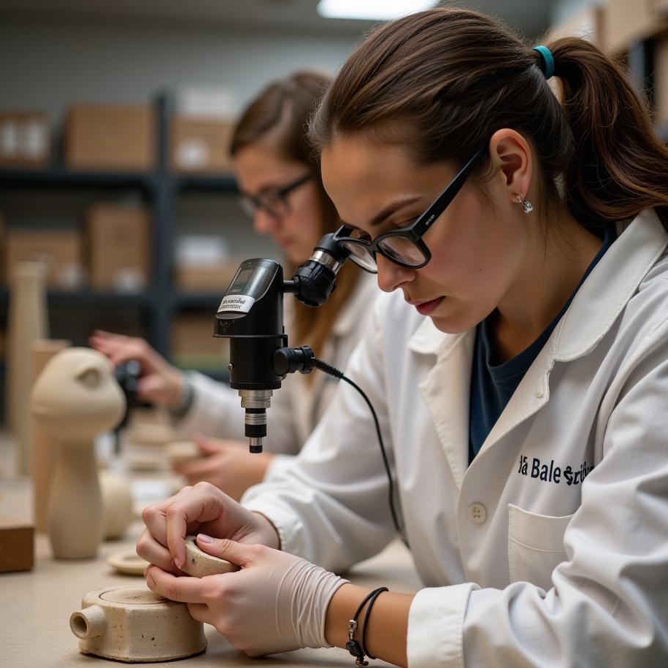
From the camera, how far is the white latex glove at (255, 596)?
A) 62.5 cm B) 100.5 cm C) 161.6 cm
B) 100.5 cm
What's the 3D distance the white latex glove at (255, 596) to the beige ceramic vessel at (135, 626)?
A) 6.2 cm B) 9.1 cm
B) 9.1 cm
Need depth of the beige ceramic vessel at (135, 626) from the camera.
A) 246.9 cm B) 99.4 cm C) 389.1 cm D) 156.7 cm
B) 99.4 cm
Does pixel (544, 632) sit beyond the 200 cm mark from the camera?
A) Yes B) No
B) No
